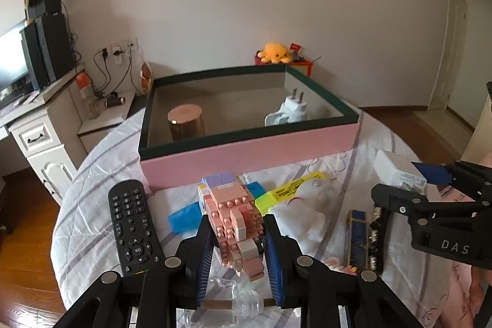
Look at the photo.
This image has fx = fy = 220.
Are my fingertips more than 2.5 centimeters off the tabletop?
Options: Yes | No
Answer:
Yes
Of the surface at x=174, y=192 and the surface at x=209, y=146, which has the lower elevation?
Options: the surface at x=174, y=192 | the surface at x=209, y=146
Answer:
the surface at x=174, y=192
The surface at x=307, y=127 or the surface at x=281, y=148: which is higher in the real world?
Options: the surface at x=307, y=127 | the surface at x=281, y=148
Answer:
the surface at x=307, y=127
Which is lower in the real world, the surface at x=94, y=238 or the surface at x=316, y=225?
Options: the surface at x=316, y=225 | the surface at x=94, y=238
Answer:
the surface at x=94, y=238
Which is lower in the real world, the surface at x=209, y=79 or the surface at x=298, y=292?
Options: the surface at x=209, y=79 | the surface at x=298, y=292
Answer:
the surface at x=209, y=79
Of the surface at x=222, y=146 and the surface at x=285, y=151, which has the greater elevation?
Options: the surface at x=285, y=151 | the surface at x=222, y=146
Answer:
the surface at x=222, y=146
